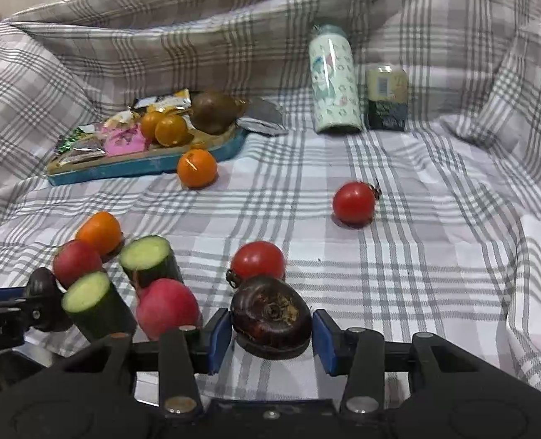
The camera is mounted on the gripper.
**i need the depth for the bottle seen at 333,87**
38.4 centimetres

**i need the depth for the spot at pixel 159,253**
18.4 centimetres

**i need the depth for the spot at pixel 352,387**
6.0 centimetres

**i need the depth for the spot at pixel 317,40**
40.2 centimetres

